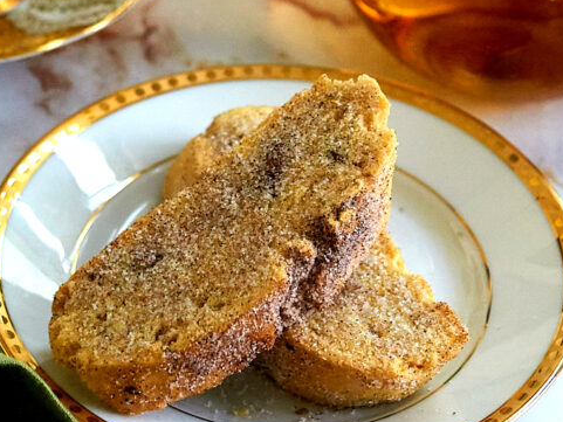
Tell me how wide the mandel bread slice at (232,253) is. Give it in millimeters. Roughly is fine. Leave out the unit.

42

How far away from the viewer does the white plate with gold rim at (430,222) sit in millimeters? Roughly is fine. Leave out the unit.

536

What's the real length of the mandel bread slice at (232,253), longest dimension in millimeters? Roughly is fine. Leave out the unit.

99

